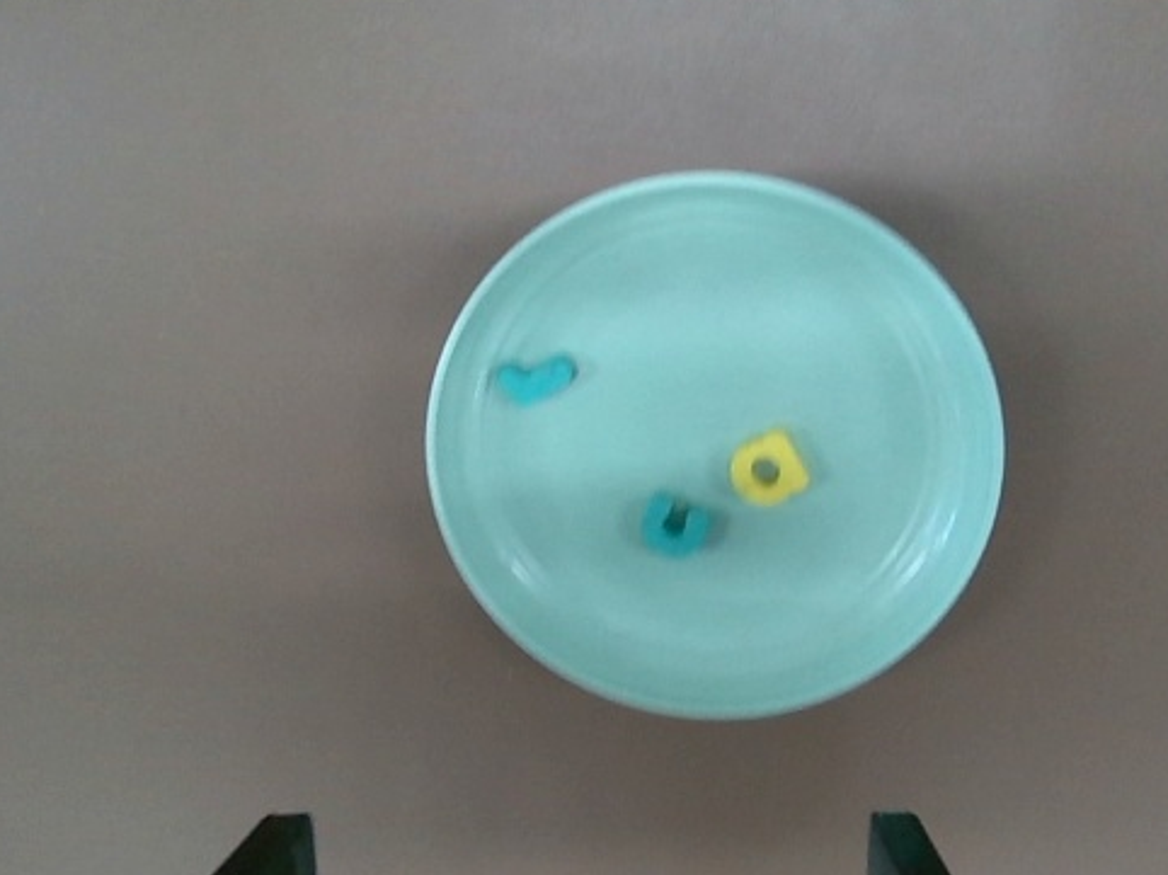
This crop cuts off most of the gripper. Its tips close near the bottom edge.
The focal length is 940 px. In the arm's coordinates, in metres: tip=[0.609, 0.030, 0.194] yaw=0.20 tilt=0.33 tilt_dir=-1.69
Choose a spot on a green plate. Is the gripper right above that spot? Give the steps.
Green plate: at (842, 296)
Where the gripper would land: (680, 442)
Gap right in the picture ≈ 0.055 m
Gap up in the picture ≈ 0.053 m
Picture right, in the arm's axes = (cos(yaw), sin(yaw)) = (cos(0.20), sin(0.20)) = (0.980, 0.199)
Picture up, in the arm's axes = (-sin(yaw), cos(yaw)) = (-0.199, 0.980)
Move = gap right · picture right + gap up · picture up = 0.055 · (0.980, 0.199) + 0.053 · (-0.199, 0.980) = (0.043, 0.063) m
Goal = tip + move = (0.609, 0.030) + (0.043, 0.063) = (0.652, 0.093) m
Length of the move = √(0.043² + 0.063²) = 0.076 m
Lined up (within 0.02 m)? 0.076 ≥ 0.02, so no
